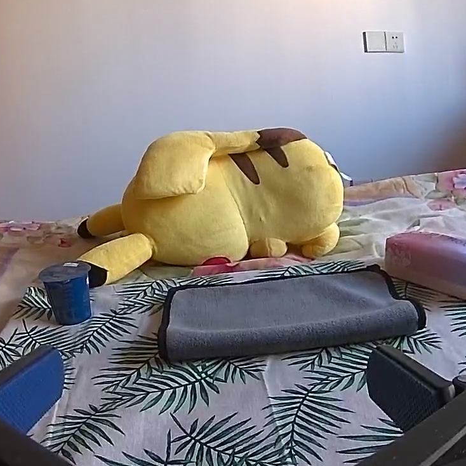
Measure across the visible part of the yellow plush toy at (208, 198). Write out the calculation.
Actual size ≈ 21.2 cm
Edge pixels: (200, 131), (216, 257)
Size in pixels = √((216 - 200)² + (257 - 131)²) = 127 px
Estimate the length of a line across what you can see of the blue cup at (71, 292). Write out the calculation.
Actual size ≈ 5.4 cm
Edge pixels: (46, 293), (89, 292)
Size in pixels = √((89 - 46)² + (293 - 292)²) = 43 px
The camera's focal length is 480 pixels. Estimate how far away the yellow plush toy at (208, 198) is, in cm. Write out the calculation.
Distance = focal length · actual size / size in pixels = 480 · 21.2 / 127 = 80.1 cm
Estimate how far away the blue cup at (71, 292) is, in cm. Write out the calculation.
Distance = focal length · actual size / size in pixels = 480 · 5.4 / 43 = 60.3 cm
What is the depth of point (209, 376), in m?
0.451
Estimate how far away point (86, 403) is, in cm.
41.9
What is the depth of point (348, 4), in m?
1.608
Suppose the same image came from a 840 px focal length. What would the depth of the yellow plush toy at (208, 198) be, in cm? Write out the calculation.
Distance = focal length · actual size / size in pixels = 840 · 21.2 / 127 = 140.2 cm
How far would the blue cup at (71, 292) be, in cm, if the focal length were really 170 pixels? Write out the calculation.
Distance = focal length · actual size / size in pixels = 170 · 5.4 / 43 = 21.3 cm
